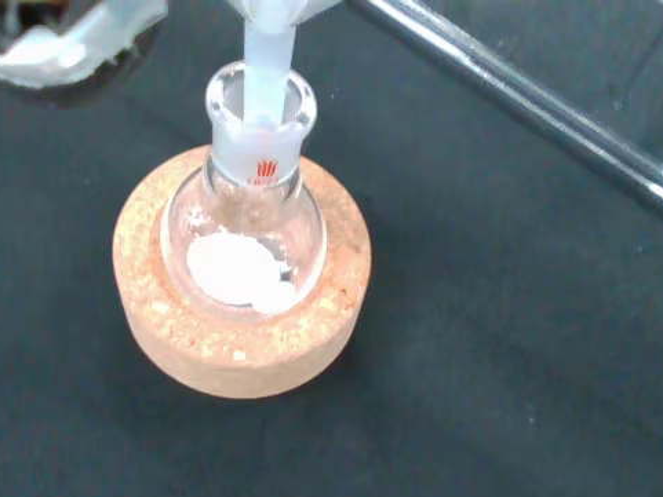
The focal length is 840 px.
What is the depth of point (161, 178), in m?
0.262
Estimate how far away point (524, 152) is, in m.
0.325
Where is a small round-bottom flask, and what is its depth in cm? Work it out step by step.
Pixel: (241, 223)
Opposite edges: (185, 180), (317, 207)
Apparent span = √((317 − 185)² + (207 − 180)²) = 135 px
Actual span ≈ 3.9 cm
Distance = focal length × actual span / apparent span = 840 × 3.9 / 135 = 24.3 cm
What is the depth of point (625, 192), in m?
0.324
